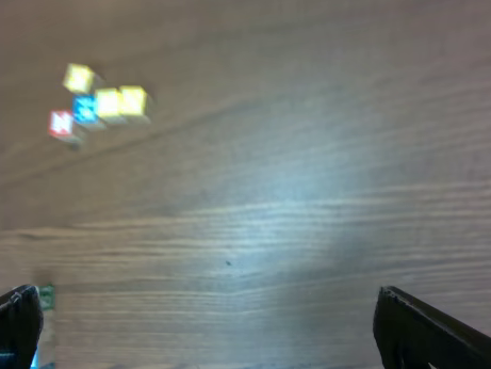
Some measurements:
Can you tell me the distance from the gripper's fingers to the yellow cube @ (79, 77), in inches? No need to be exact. Approximately 16 in.
